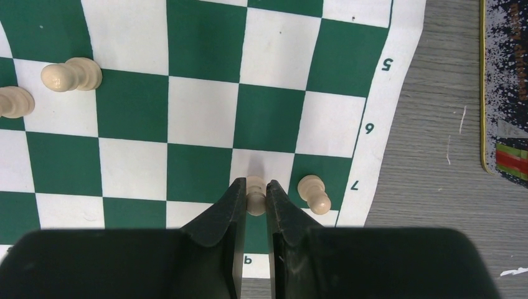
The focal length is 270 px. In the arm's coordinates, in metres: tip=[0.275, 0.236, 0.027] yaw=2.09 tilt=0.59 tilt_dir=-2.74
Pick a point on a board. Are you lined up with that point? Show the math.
Board: pixel (249, 88)
Where the gripper would land: (255, 185)
Offset right in the image ≈ -0.002 m
Offset up in the image ≈ 0.051 m
Image right, in the arm's axes = (cos(yaw), sin(yaw)) = (cos(2.09), sin(2.09)) = (-0.496, 0.868)
Image up, in the arm's axes = (-sin(yaw), cos(yaw)) = (-0.868, -0.496)
Move = offset right × image right + offset up × image up = -0.002 × (-0.496, 0.868) + 0.051 × (-0.868, -0.496) = (-0.043, -0.027) m
Target = tip + move = (0.275, 0.236) + (-0.043, -0.027) = (0.232, 0.209) m
Length of the move = √((-0.043)² + (-0.027)²) = 0.051 m
Lined up (within 0.02 m)? 0.051 ≥ 0.02, so no
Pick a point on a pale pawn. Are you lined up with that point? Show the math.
Pale pawn: pixel (78, 74)
Where the gripper would land: (255, 185)
Offset right in the image ≈ -0.081 m
Offset up in the image ≈ 0.059 m
Image right, in the arm's axes = (cos(yaw), sin(yaw)) = (cos(2.09), sin(2.09)) = (-0.496, 0.868)
Image up, in the arm's axes = (-sin(yaw), cos(yaw)) = (-0.868, -0.496)
Move = offset right × image right + offset up × image up = -0.081 × (-0.496, 0.868) + 0.059 × (-0.868, -0.496) = (-0.011, -0.100) m
Target = tip + move = (0.275, 0.236) + (-0.011, -0.100) = (0.264, 0.136) m
Length of the move = √((-0.011)² + (-0.100)²) = 0.101 m
Lined up (within 0.02 m)? 0.101 ≥ 0.02, so no
